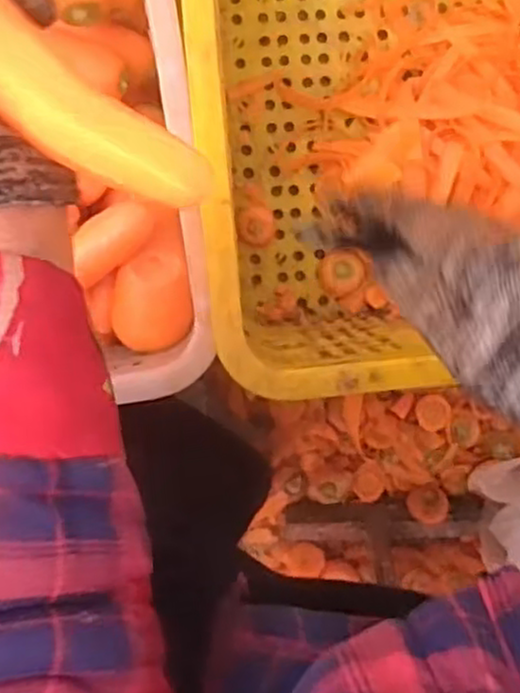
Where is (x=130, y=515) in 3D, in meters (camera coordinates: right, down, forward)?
(-0.050, 0.063, 0.292)

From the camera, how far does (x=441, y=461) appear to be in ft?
2.461

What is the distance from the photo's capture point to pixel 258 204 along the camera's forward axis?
714mm

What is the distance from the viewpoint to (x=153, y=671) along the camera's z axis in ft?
0.930

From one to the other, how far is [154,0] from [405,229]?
0.743 ft

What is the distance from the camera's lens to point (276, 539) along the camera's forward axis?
0.762m

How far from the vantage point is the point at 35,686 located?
0.251m

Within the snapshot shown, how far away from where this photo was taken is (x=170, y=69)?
0.431 m

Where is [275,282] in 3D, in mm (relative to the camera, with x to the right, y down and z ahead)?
(17, -68, 727)

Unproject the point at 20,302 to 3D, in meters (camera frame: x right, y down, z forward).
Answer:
(-0.086, -0.018, 0.266)

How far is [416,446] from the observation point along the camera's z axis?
74.9cm

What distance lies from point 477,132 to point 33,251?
51.5 centimetres

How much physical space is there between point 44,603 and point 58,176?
15.4 cm

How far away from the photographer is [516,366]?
0.298 m

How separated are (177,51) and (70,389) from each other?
24.8cm

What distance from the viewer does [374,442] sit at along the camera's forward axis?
747mm
